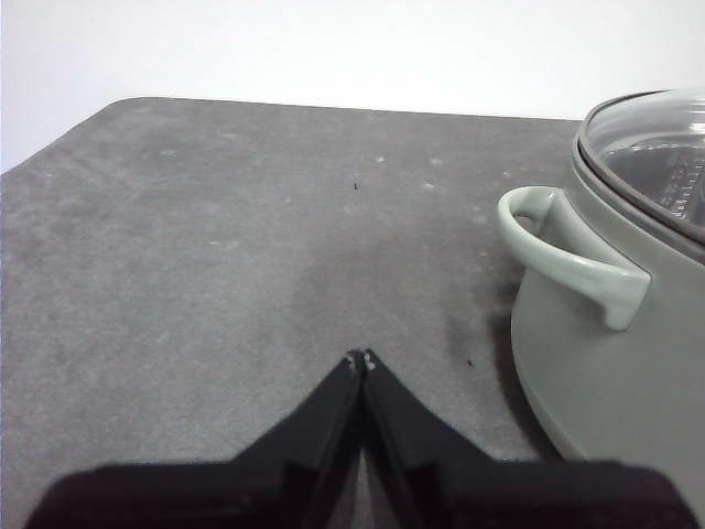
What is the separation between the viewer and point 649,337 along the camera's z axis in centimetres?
17.8

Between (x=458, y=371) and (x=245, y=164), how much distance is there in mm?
348

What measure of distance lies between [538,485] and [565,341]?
0.18m

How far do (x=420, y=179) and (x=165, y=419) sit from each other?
0.36 metres

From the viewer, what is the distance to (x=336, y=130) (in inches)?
25.61

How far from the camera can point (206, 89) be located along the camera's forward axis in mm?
723

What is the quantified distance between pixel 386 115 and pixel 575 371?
0.57 m

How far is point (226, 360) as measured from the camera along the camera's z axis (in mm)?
293

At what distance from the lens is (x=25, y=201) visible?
441 mm

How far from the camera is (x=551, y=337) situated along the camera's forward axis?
0.23m

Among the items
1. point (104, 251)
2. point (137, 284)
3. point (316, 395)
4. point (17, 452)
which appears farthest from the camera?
point (104, 251)

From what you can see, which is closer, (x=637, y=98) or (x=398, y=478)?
(x=398, y=478)

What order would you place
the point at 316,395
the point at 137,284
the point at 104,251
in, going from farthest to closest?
the point at 104,251 → the point at 137,284 → the point at 316,395

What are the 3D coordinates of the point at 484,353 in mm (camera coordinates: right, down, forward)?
(77, 55, 311)

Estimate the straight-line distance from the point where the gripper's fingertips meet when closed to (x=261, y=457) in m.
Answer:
0.06

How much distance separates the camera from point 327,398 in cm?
10.1

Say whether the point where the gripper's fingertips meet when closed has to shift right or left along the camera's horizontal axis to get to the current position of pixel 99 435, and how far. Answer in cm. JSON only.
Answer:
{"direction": "left", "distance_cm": 12.8}

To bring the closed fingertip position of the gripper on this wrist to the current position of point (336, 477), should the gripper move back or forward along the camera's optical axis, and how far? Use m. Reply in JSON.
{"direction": "back", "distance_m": 0.042}

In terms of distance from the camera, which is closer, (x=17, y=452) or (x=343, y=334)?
(x=17, y=452)

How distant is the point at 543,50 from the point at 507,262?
1.456 ft

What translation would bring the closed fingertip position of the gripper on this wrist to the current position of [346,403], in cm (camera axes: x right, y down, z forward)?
(-0.3, 0.1, -3.3)

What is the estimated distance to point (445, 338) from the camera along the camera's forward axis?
0.32 meters

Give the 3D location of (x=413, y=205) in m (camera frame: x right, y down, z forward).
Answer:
(0.051, -0.057, 0.478)

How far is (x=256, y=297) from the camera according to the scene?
1.134 ft

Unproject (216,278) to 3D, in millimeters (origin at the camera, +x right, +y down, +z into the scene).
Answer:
(-104, 9, 360)

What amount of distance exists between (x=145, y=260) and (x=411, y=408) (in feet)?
1.07

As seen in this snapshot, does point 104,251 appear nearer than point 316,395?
No
